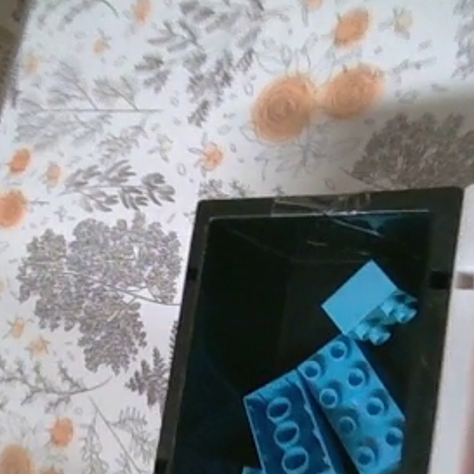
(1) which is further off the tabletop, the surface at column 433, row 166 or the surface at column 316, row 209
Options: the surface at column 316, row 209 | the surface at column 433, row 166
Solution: the surface at column 316, row 209
